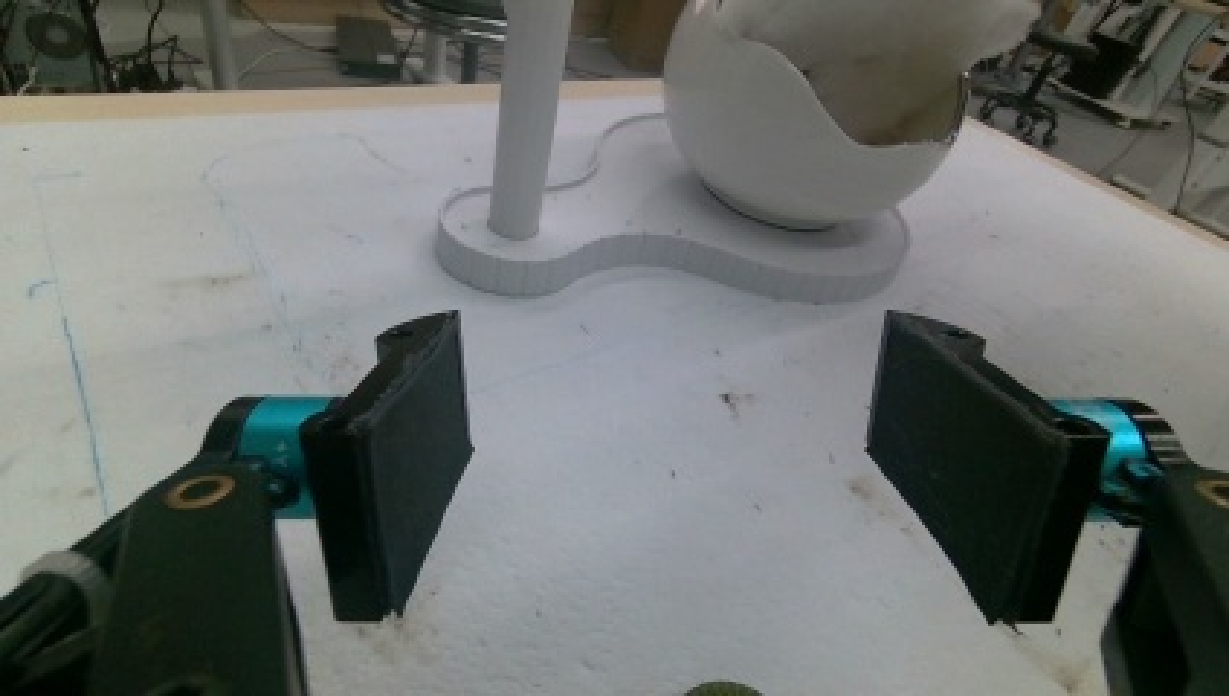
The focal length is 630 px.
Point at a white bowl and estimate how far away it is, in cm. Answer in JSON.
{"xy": [792, 172], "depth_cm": 25.9}
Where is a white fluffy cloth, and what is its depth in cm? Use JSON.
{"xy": [882, 50], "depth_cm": 25.0}
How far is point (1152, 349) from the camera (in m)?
0.321
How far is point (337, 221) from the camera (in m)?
0.249
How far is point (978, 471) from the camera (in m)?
0.084
